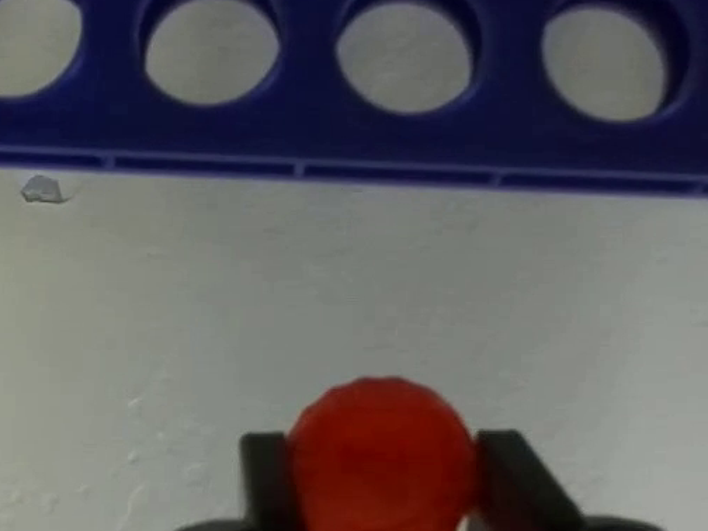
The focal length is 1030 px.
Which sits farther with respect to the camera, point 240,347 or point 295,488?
point 240,347

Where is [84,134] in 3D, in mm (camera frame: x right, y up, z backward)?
(-47, 23, -178)

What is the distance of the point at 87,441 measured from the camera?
30.9 centimetres

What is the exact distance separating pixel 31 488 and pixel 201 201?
0.10 metres

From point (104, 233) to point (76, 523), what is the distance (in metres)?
0.09

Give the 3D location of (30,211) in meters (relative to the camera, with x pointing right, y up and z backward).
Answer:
(-0.100, 0.017, -0.313)

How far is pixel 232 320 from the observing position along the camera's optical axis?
324 mm

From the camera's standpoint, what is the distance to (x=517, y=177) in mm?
191

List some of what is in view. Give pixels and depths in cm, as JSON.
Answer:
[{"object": "orange chip", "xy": [384, 472], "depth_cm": 15.4}, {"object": "blue gameboard", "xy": [513, 31], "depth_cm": 18.7}]

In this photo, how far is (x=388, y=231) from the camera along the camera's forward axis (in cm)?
33.9

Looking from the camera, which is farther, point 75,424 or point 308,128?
point 75,424

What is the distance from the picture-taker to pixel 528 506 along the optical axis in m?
0.14

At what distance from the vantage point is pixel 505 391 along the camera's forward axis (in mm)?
342

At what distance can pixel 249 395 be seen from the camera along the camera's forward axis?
0.32 m

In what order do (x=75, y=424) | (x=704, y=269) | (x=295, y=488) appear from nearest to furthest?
1. (x=295, y=488)
2. (x=75, y=424)
3. (x=704, y=269)

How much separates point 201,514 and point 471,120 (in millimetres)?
178

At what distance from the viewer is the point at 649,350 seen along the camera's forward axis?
0.35m

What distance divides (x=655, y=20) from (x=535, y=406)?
0.566 feet
